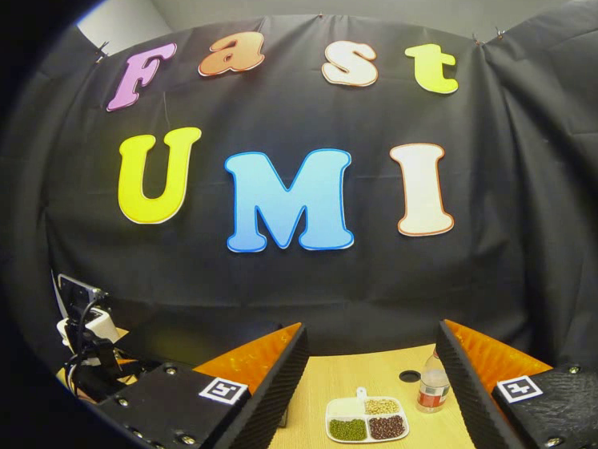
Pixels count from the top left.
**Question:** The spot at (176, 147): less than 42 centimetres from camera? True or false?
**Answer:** false

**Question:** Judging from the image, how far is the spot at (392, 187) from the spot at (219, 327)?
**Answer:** 67.1 centimetres

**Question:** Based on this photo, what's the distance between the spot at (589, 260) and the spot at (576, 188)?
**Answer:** 24.3 centimetres

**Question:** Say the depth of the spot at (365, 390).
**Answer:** 42.2 centimetres

